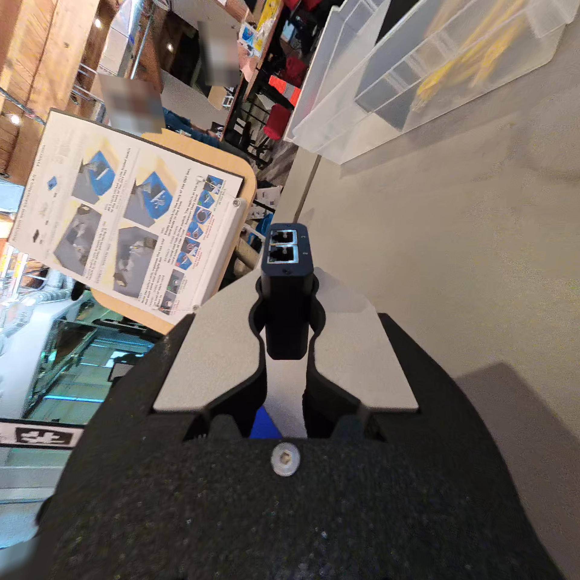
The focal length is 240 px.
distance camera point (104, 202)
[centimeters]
approximately 44.7 cm
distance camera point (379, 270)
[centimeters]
approximately 25.9 cm
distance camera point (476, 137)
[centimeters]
approximately 20.7 cm
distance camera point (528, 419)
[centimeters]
approximately 13.0 cm
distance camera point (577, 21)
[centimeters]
approximately 16.9 cm
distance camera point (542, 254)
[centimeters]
approximately 14.6 cm
